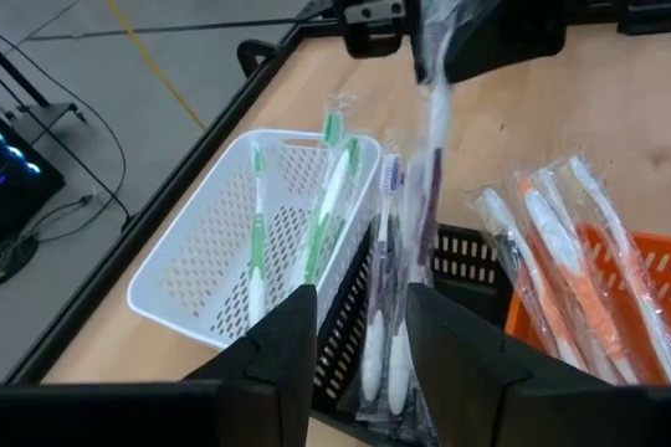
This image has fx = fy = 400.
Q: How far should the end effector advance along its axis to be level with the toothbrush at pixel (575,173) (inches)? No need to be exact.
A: Moving straight along its axis, the tool tip reaches the level of the toothbrush at pixel (575,173) after 7 in.
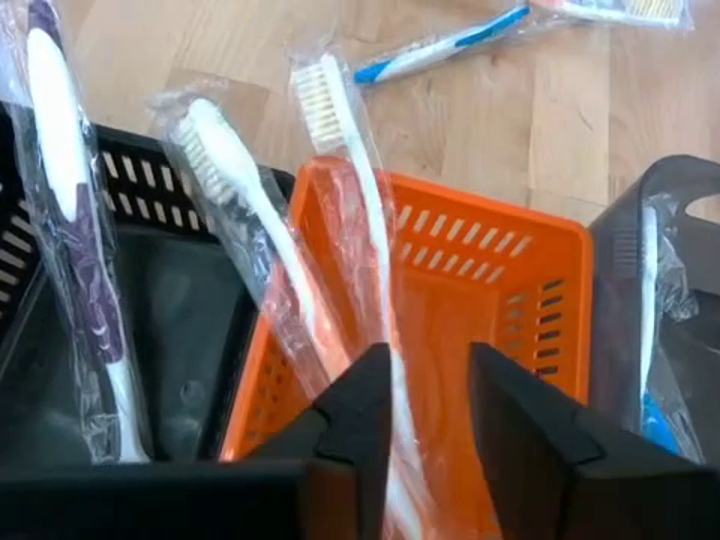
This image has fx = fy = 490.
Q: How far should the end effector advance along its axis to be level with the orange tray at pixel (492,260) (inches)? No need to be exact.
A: Moving straight along its axis, the tool tip reaches the level of the orange tray at pixel (492,260) after 4 in.
